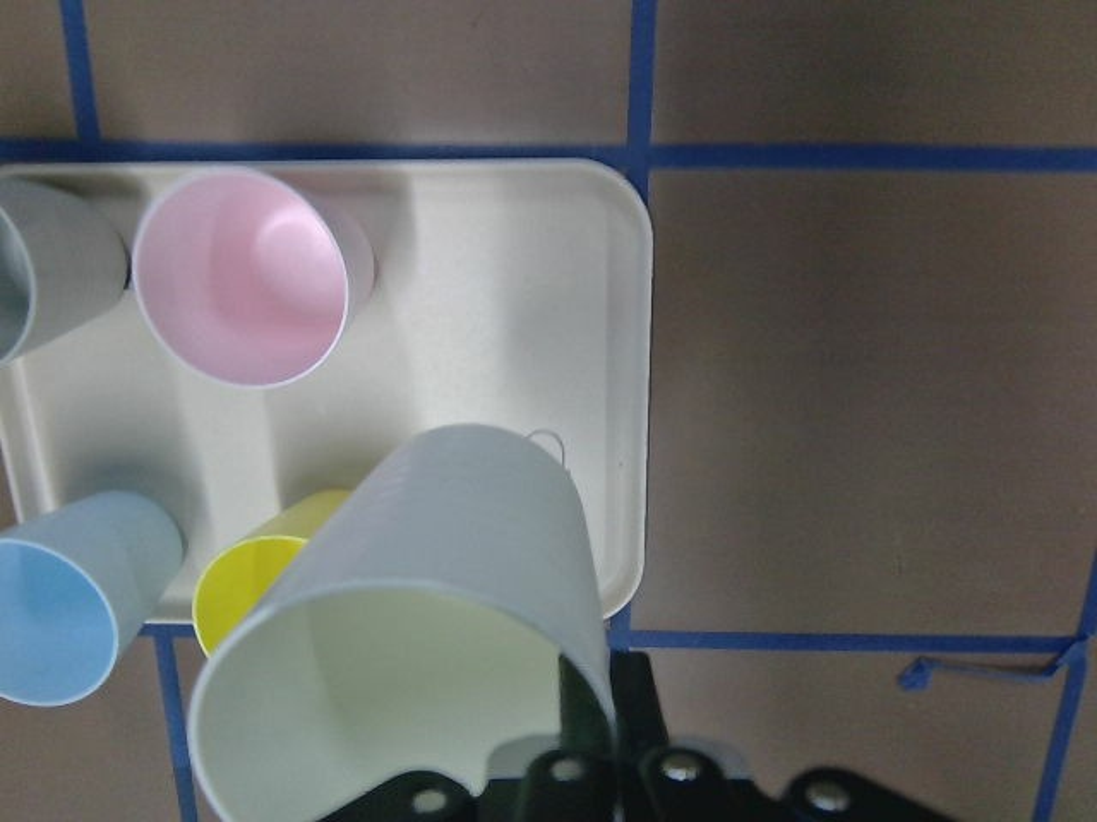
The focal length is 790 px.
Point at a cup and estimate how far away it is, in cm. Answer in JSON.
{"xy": [86, 569], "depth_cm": 32.0}
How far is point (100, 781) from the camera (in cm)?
44.1
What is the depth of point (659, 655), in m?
0.415
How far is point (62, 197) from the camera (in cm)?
32.9
